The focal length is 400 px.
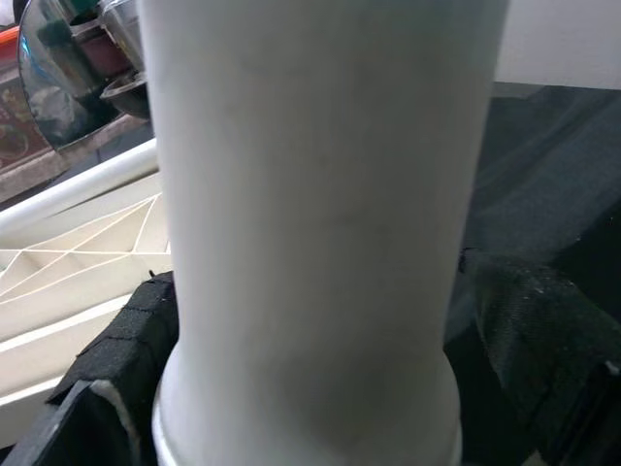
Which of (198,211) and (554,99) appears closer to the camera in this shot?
(198,211)

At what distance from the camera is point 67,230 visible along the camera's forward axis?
435 millimetres

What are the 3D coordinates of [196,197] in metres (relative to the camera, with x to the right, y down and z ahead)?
(-0.018, -0.005, 0.060)

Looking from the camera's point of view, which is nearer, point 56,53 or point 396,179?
point 396,179

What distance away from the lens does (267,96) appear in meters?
0.052

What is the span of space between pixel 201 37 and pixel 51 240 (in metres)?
0.447

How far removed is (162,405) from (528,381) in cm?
6.7

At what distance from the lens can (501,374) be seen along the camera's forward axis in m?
0.082

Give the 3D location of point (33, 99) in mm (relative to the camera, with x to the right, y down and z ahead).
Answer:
(-663, -315, 932)

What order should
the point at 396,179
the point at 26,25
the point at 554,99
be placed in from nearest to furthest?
the point at 396,179, the point at 554,99, the point at 26,25

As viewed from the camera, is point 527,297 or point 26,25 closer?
point 527,297

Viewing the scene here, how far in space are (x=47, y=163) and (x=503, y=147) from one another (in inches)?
41.56

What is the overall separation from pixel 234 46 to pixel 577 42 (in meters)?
0.415

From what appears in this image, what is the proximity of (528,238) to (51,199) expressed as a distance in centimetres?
46.4

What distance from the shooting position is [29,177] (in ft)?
3.184

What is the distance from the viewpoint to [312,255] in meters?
0.059

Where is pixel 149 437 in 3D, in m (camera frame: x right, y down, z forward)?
(-0.028, 0.035, 0.068)

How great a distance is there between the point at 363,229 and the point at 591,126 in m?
0.301

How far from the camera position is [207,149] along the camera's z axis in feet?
0.186

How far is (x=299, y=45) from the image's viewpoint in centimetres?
4.9

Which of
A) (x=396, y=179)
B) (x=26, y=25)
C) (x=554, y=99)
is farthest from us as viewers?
(x=26, y=25)

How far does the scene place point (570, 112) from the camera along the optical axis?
0.999 ft

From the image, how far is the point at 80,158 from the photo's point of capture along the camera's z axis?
99.8 cm
